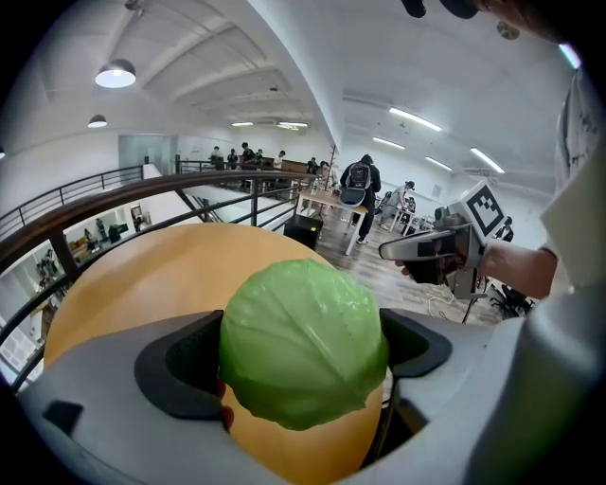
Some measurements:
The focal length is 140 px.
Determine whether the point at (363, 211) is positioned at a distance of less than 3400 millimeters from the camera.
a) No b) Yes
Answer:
b) Yes
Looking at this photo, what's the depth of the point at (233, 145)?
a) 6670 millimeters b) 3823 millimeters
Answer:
a) 6670 millimeters
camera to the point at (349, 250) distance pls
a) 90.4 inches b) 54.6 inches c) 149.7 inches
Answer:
a) 90.4 inches
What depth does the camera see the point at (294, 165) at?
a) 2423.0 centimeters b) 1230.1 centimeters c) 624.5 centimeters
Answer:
c) 624.5 centimeters
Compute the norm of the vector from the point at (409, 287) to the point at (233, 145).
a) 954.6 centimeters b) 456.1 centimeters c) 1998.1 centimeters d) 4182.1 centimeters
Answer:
a) 954.6 centimeters
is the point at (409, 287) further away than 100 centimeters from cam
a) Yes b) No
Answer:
a) Yes
